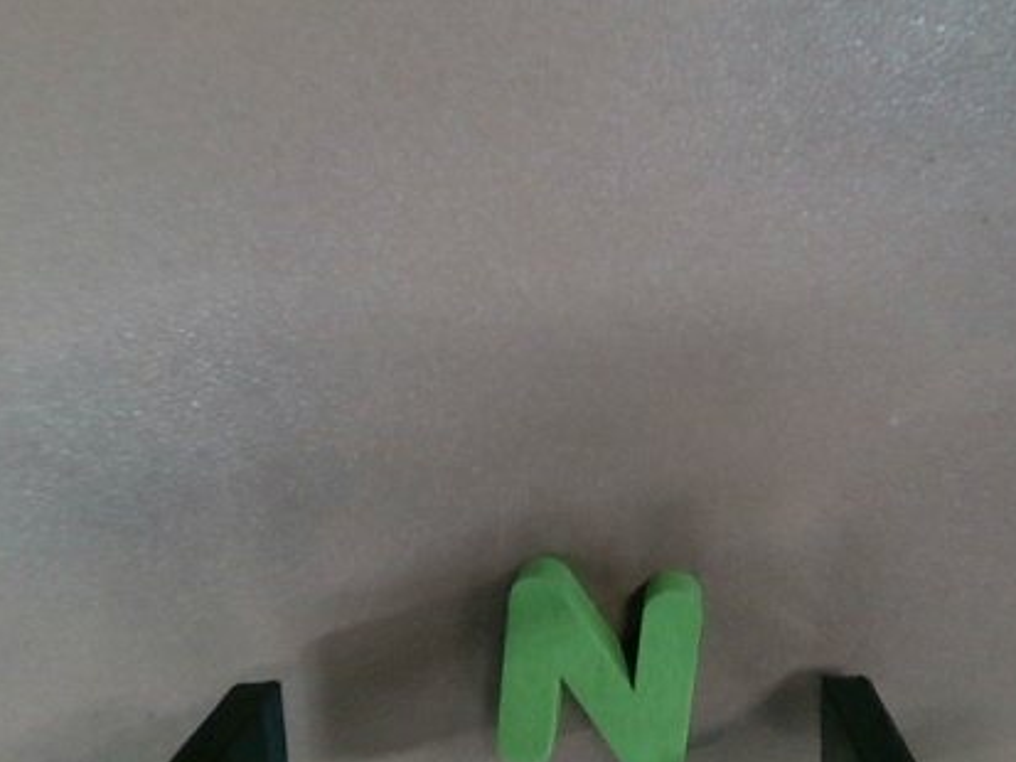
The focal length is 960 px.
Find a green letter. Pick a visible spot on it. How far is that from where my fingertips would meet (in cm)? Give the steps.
Where the fingertips would meet: pixel (552, 699), depth ≈ 16.4 cm
Green letter: pixel (557, 637), depth ≈ 14.7 cm
Forward = object depth - fingertip depth = 14.7 - 16.4 = -1.7 cm
Right of the fingertips ≈ 0.2 cm
Down from the fingertips ≈ -1.6 cm
Straight-line distance = √(forward² + right² + down²) = √((-1.7)² + 0.2² + (-1.6)²) = 2.3 cm
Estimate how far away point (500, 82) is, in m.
0.144
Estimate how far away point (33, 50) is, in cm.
14.8
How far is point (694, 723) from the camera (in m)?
0.156
